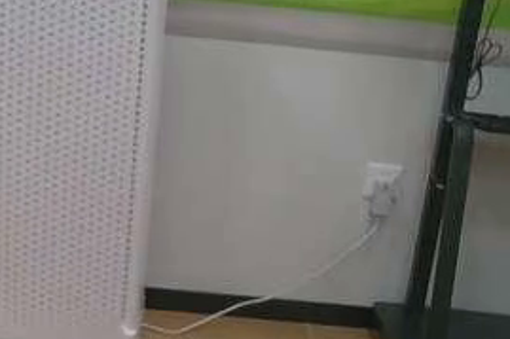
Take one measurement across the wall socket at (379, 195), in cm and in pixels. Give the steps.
Real size ≈ 13.1 cm
Edge pixels: (376, 215), (385, 163)
Apparent size = sqrt((385 - 376)^2 + (215 - 163)^2) = 53 px
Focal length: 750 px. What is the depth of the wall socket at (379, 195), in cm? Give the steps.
Distance = focal length * real size / apparent size = 750 * 13.1 / 53 = 185.4 cm
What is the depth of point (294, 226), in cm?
190.5
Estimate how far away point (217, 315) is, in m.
1.953
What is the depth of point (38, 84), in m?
1.310
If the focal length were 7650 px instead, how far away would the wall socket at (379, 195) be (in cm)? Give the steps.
Distance = focal length * real size / apparent size = 7650 * 13.1 / 53 = 1890.8 cm
